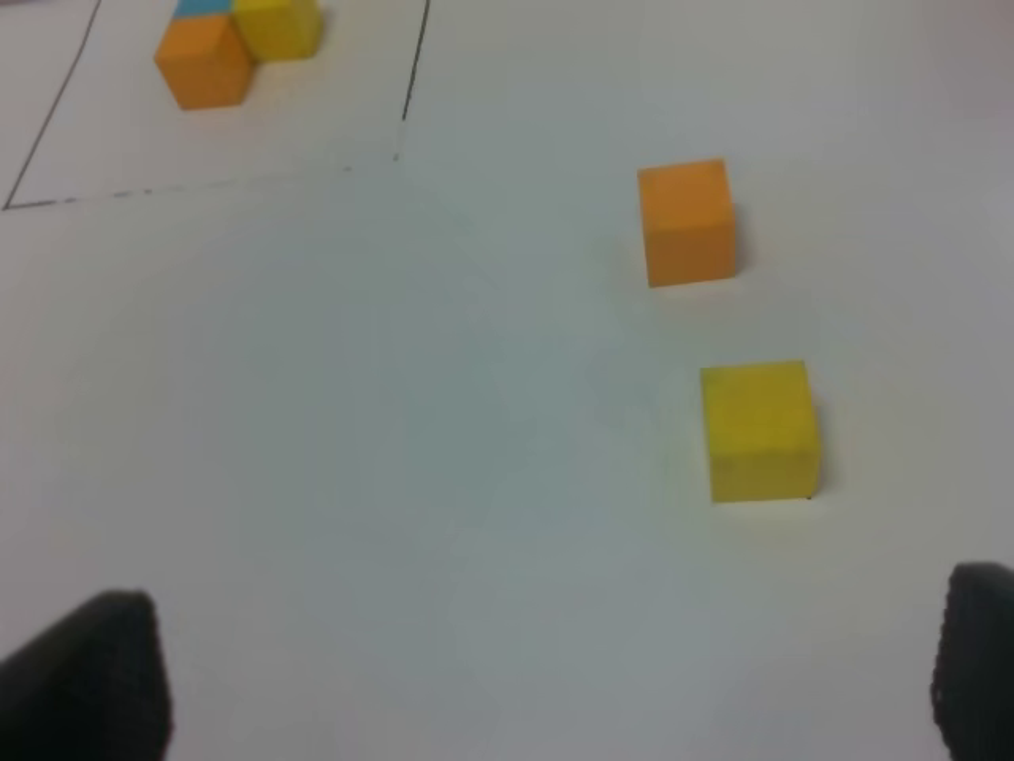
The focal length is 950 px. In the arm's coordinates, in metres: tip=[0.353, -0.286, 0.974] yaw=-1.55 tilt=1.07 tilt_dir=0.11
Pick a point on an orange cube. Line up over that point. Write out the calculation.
Orange cube: pixel (688, 221)
Going straight down, the gripper lands: below the picture
Gap right in the picture ≈ 0.051 m
Gap up in the picture ≈ 0.274 m
Picture right, in the arm's axes = (cos(yaw), sin(yaw)) = (cos(-1.55), sin(-1.55)) = (0.021, -1.000)
Picture up, in the arm's axes = (-sin(yaw), cos(yaw)) = (1.000, 0.021)
Move = gap right × picture right + gap up × picture up = 0.051 × (0.021, -1.000) + 0.274 × (1.000, 0.021) = (0.275, -0.045) m
Target = tip + move = (0.353, -0.286) + (0.275, -0.045) = (0.628, -0.331) m
Length of the move = √(0.275² + (-0.045)²) = 0.279 m
Lined up already (within 0.02 m)? 0.279 ≥ 0.02, so no
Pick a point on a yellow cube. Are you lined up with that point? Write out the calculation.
Yellow cube: pixel (762, 430)
Going straight down, the gripper lands: below the picture
Gap right in the picture ≈ 0.064 m
Gap up in the picture ≈ 0.160 m
Picture right, in the arm's axes = (cos(yaw), sin(yaw)) = (cos(-1.55), sin(-1.55)) = (0.021, -1.000)
Picture up, in the arm's axes = (-sin(yaw), cos(yaw)) = (1.000, 0.021)
Move = gap right × picture right + gap up × picture up = 0.064 × (0.021, -1.000) + 0.160 × (1.000, 0.021) = (0.161, -0.061) m
Target = tip + move = (0.353, -0.286) + (0.161, -0.061) = (0.514, -0.347) m
Length of the move = √(0.161² + (-0.061)²) = 0.172 m
Lined up (within 0.02 m)? 0.172 ≥ 0.02, so no
